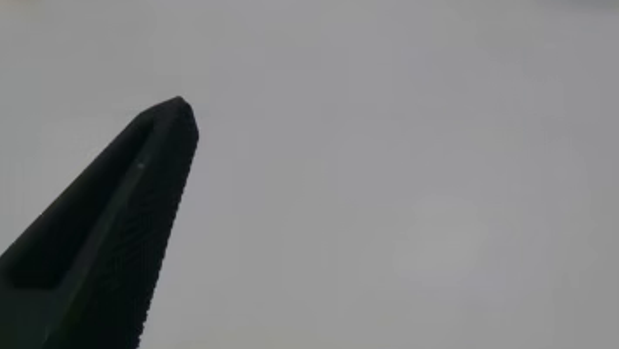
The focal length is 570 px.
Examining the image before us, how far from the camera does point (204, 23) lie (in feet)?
1.331

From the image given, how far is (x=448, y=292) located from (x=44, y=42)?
309 mm

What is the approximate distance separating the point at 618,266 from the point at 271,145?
192 mm

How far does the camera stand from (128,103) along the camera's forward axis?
34.8cm

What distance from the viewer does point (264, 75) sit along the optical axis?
0.365 m

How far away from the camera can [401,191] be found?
0.977 feet

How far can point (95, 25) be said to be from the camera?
40.5 centimetres

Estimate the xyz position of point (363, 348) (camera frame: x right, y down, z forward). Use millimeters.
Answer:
(24, 73, 242)

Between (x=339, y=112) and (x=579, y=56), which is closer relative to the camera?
(x=339, y=112)

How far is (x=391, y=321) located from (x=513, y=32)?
0.249 m

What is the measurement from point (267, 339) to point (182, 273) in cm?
5.3

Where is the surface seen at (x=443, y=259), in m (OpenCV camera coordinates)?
(0.065, 0.041, 0.269)

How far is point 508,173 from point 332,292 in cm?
12.1

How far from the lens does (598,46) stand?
0.382 metres

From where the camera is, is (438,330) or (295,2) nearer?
(438,330)

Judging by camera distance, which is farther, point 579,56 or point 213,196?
point 579,56

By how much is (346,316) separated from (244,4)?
262 millimetres

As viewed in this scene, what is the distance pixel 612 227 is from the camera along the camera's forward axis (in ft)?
0.910

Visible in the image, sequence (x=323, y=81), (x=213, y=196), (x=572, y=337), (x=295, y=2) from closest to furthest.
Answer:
(x=572, y=337)
(x=213, y=196)
(x=323, y=81)
(x=295, y=2)

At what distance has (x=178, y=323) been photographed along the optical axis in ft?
0.829

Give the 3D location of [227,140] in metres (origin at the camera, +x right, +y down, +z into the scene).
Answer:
(-0.045, -0.020, 0.326)

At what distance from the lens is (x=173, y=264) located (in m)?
0.273

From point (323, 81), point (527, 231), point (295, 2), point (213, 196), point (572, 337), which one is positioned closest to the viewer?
point (572, 337)
